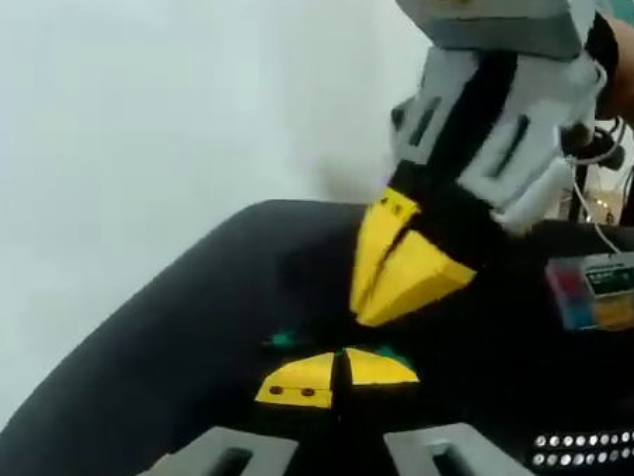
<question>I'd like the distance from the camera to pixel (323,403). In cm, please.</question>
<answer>The depth is 7.3 cm.</answer>
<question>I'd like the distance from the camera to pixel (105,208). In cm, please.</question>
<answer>The depth is 26.6 cm.</answer>
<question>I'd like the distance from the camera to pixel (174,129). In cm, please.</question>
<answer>The depth is 32.6 cm.</answer>
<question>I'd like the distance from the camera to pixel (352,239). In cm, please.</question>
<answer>The depth is 28.8 cm.</answer>
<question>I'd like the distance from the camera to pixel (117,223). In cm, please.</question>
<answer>The depth is 28.1 cm.</answer>
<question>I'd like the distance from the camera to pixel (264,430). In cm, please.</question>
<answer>The depth is 6.0 cm.</answer>
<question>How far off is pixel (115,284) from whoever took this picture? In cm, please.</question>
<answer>Maybe 28.4 cm.</answer>
